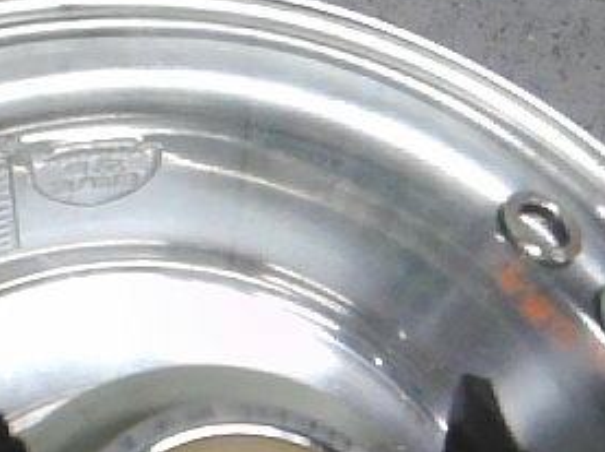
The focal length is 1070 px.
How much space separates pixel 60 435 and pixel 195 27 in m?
0.085

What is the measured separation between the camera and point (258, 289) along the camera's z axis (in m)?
0.248

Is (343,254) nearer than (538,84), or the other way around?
(343,254)

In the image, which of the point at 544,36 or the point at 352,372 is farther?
the point at 544,36

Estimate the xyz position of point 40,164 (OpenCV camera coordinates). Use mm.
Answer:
(-53, -12, 216)

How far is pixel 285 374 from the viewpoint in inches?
9.80

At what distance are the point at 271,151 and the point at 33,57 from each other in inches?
2.01

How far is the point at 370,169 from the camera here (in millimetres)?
220

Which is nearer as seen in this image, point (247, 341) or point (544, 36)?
point (247, 341)

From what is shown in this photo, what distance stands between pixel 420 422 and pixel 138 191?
84 mm

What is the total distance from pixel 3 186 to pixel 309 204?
64 millimetres

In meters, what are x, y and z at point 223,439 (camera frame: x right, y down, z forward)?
(-0.008, 0.022, 0.111)

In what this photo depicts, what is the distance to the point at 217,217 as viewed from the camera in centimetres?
23.5

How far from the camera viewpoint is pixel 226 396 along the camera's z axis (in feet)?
0.689

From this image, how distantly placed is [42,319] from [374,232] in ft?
0.250

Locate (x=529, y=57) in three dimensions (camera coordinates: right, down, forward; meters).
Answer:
(0.083, -0.061, 0.399)

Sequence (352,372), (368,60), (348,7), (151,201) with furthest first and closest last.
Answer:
(348,7)
(352,372)
(151,201)
(368,60)

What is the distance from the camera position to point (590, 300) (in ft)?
0.695

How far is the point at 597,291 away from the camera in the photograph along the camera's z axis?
0.693ft

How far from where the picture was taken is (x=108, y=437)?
0.164m

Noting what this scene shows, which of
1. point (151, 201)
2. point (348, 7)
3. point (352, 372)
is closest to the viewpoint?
point (151, 201)

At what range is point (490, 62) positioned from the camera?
1.294 feet

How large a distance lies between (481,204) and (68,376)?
0.098 metres
